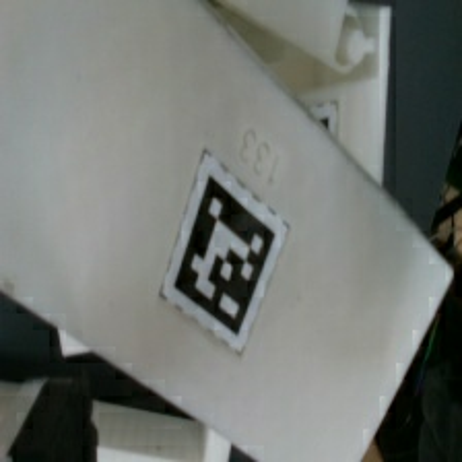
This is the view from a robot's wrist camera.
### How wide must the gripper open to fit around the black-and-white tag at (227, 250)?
roughly 25 mm

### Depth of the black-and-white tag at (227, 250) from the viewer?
roughly 85 mm

